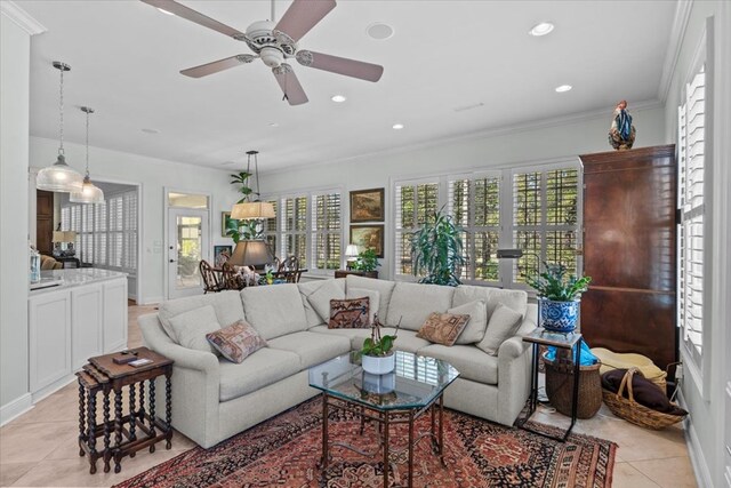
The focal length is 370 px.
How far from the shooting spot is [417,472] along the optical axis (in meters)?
2.15

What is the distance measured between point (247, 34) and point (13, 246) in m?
2.47

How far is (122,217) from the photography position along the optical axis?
792 cm

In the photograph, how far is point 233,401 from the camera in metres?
2.46

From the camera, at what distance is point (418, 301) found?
379cm

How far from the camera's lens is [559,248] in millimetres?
4883

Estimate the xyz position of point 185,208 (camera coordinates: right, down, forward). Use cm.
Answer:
(-391, -77, 803)

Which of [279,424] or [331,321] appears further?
[331,321]

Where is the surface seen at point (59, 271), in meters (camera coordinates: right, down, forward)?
(-3.85, 0.35, 4.66)

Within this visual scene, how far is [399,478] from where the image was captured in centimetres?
208

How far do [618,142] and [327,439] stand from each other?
3.50 metres

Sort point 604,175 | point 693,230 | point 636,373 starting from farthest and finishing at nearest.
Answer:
point 604,175, point 636,373, point 693,230

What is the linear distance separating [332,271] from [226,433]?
519cm

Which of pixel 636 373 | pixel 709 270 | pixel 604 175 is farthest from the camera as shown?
pixel 604 175

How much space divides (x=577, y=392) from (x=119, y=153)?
25.8 feet

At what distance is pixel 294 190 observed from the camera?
819 centimetres

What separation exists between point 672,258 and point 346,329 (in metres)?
2.89

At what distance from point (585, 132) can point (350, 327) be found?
3.84 meters

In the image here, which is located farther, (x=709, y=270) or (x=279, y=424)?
(x=279, y=424)

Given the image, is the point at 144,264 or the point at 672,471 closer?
the point at 672,471

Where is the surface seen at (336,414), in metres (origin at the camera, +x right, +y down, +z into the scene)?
(-0.22, 1.31, 2.85)

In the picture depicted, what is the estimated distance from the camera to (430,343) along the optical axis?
10.8 feet

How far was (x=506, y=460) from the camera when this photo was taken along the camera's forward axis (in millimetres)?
2295
